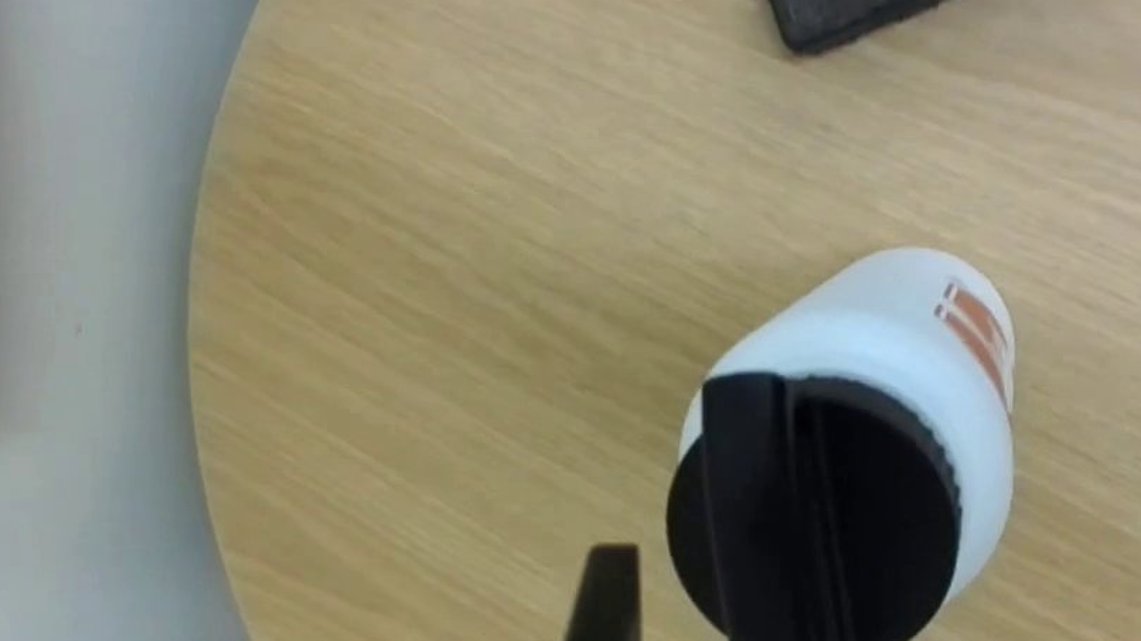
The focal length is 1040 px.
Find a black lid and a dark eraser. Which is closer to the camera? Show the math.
Black lid: pixel (816, 524), depth ≈ 22.7 cm
Dark eraser: pixel (816, 10), depth ≈ 39.9 cm
Compare the depths: 22.7 < 39.9
Answer: black lid
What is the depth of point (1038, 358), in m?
0.440
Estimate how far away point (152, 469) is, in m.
0.585
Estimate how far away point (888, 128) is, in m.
0.429
